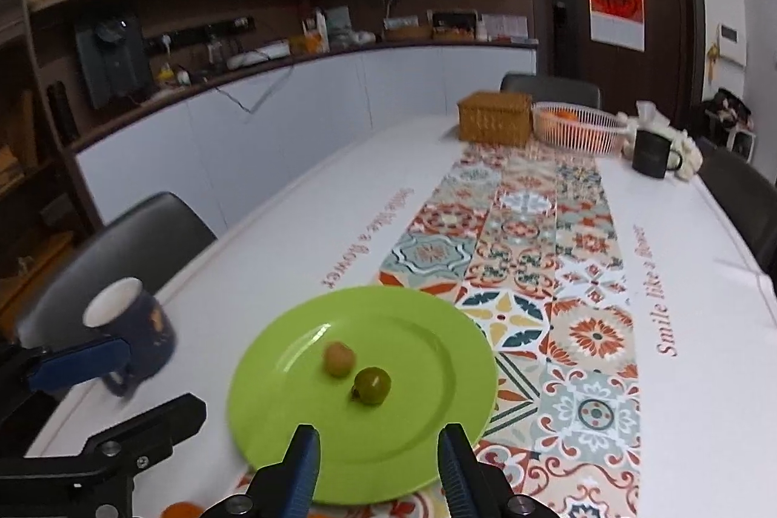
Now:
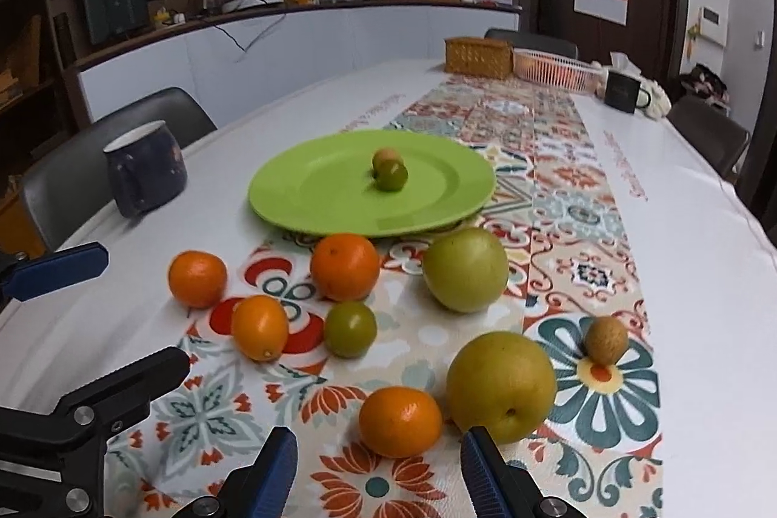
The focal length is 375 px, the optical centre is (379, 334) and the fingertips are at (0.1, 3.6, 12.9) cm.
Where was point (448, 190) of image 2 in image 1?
[444, 396]
